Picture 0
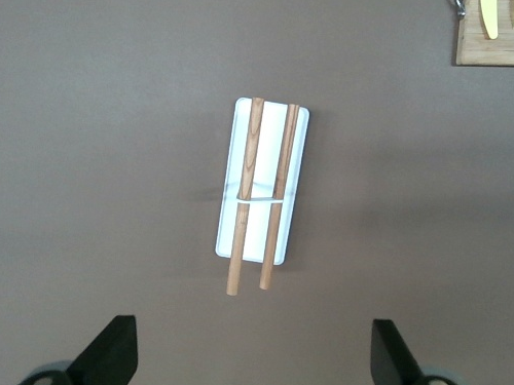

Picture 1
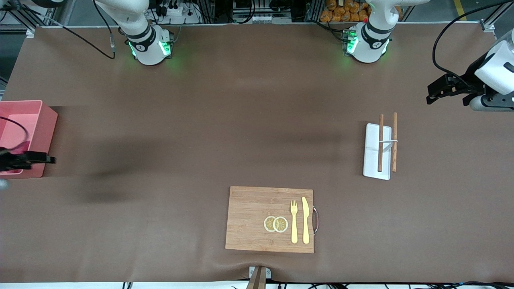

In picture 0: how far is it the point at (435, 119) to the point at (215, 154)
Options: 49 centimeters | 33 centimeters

33 centimeters

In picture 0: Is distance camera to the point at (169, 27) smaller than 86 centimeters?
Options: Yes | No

Yes

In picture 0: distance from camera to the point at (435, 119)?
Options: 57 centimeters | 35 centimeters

57 centimeters

